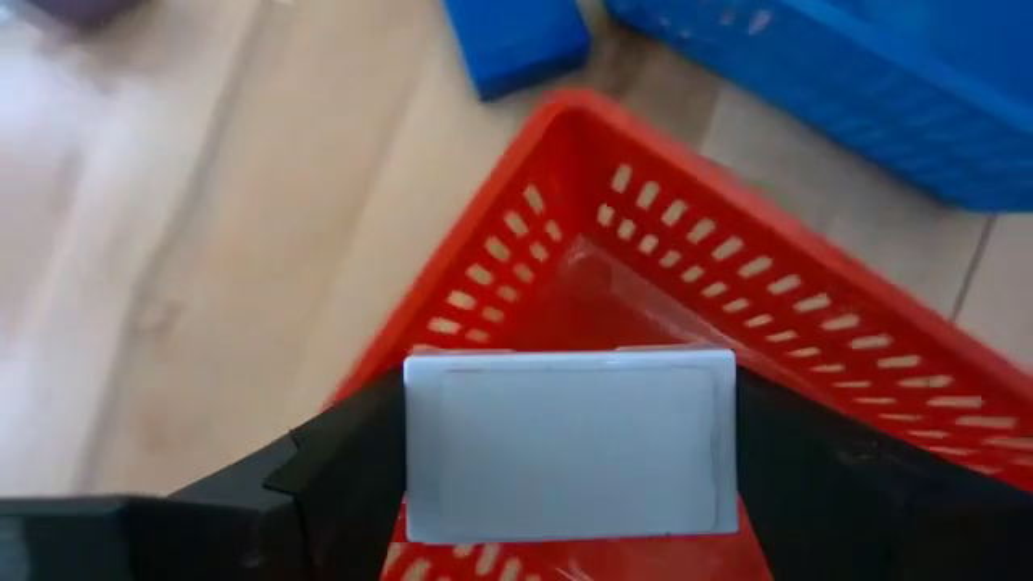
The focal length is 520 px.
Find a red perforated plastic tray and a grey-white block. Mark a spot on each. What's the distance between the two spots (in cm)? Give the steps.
Red perforated plastic tray: pixel (598, 184), depth ≈ 11.9 cm
Grey-white block: pixel (572, 444), depth ≈ 8.9 cm
Difference across the image ≈ 5.1 cm
Depth difference = 11.9 − 8.9 = 3.0 cm
Straight-line distance = √(difference across the image² + depth difference²) = √(5.1² + 3.0²) = 5.9 cm
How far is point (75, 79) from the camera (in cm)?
16.2
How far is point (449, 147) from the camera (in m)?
0.15
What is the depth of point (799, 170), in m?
0.15
